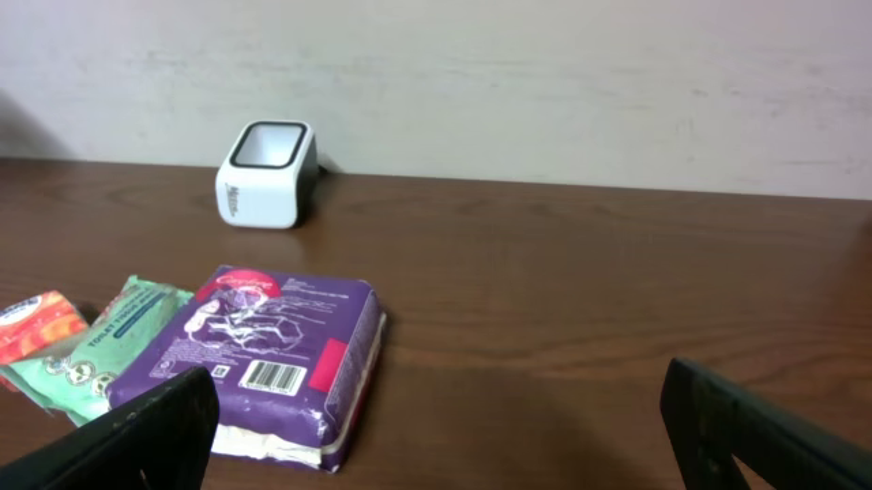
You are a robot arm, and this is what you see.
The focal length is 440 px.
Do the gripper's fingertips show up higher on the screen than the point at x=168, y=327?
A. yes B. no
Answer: B.
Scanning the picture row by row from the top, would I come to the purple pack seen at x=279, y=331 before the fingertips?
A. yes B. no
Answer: A.
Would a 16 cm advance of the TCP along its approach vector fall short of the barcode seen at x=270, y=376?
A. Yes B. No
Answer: B.
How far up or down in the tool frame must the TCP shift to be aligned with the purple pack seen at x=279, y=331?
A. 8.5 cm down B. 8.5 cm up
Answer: A.
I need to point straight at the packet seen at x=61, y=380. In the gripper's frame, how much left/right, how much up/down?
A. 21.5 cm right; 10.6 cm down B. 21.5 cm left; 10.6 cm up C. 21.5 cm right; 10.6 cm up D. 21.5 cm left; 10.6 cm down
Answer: D.
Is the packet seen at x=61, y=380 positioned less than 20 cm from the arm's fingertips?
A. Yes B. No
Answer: B.
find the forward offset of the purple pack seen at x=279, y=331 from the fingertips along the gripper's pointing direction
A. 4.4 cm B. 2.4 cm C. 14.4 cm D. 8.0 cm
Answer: C.
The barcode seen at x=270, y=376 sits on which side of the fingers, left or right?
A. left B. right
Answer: A.
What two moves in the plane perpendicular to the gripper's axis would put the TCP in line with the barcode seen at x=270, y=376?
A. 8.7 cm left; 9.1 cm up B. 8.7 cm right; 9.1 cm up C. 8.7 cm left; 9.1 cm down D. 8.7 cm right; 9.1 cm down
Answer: C.
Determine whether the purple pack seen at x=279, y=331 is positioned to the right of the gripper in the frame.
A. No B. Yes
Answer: A.
